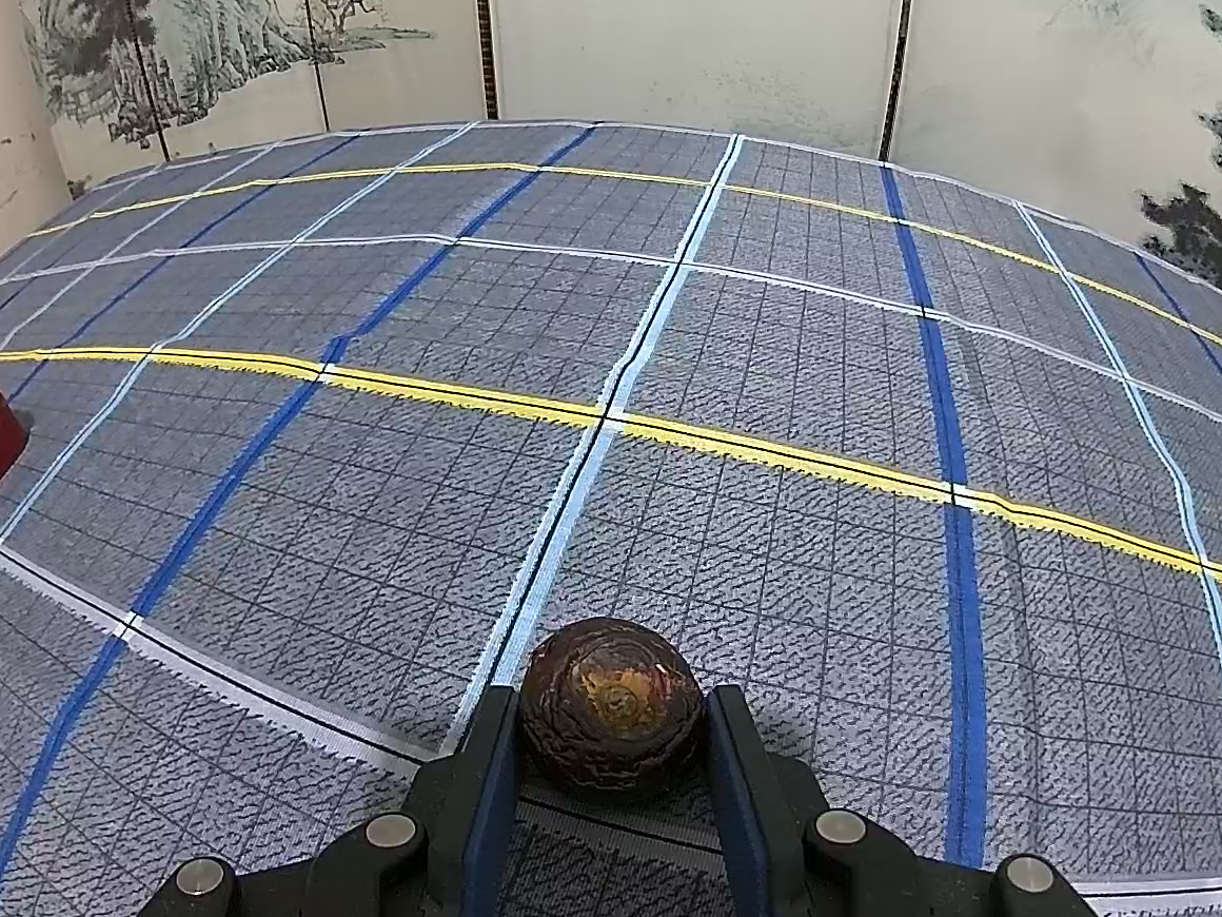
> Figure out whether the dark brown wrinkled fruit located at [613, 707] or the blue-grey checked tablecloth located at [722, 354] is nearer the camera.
The dark brown wrinkled fruit.
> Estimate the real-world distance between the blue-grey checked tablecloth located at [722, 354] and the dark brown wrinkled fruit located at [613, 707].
~5.5 inches.
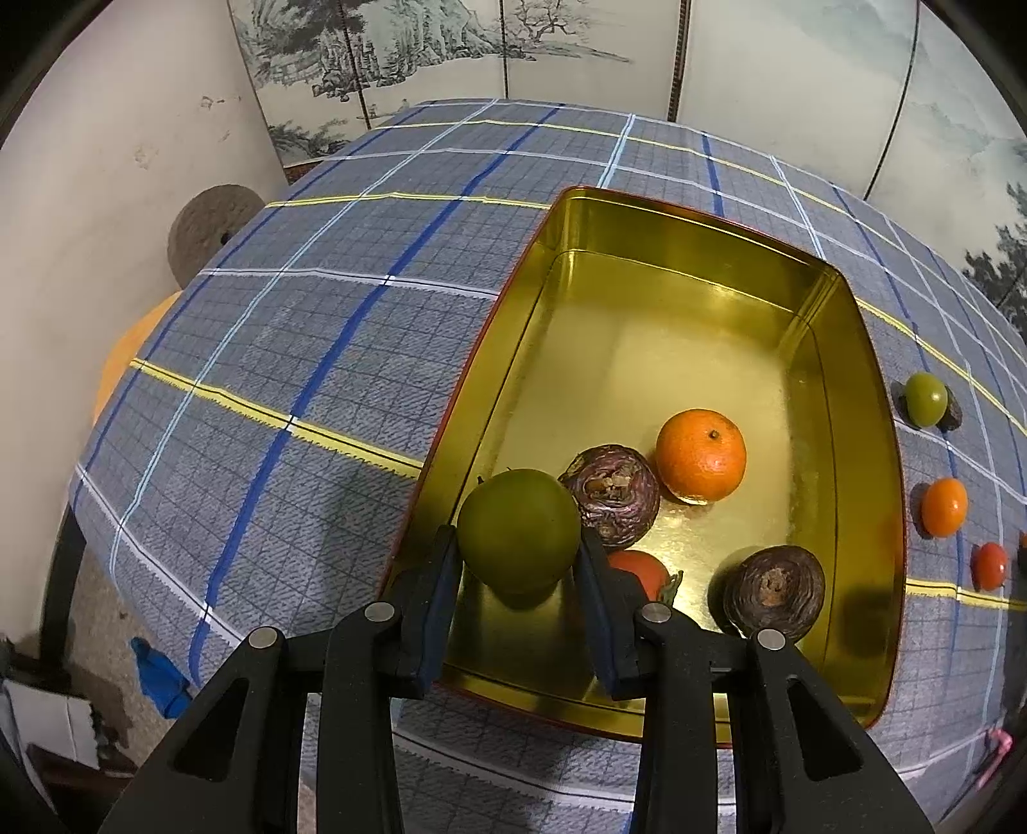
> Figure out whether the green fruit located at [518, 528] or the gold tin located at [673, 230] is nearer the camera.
The green fruit.
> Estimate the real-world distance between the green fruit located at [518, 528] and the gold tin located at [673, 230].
~7.5 inches.
